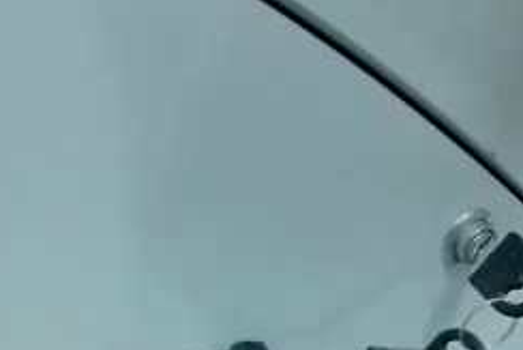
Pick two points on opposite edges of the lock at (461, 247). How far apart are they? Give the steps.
True size ≈ 2.1 cm
Opposite edges: (446, 263), (489, 220)
Size in the image = √((489 − 446)² + (263 − 220)²) = 61 px
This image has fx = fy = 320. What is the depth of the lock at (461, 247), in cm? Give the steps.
Depth = focal length × true size ÷ size in the image = 320 × 2.1 ÷ 61 = 11.0 cm
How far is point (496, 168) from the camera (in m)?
0.098
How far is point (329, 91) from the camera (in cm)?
7.4
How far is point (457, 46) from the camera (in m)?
0.075
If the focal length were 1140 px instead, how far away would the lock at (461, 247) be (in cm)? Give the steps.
Depth = focal length × true size ÷ size in the image = 1140 × 2.1 ÷ 61 = 39.2 cm
